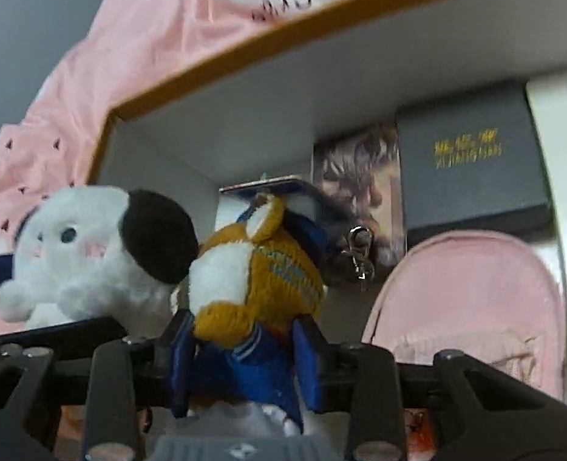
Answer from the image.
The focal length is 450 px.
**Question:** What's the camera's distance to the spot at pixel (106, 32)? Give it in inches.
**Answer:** About 23.3 inches.

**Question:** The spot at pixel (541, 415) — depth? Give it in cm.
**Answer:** About 6.3 centimetres.

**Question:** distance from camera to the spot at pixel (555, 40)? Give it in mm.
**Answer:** About 177 millimetres.

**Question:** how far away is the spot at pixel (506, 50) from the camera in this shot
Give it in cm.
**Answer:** About 18.9 centimetres.

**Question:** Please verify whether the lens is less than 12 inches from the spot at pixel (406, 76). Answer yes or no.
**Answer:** Yes.

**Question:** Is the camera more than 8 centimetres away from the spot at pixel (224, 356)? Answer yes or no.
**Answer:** Yes.

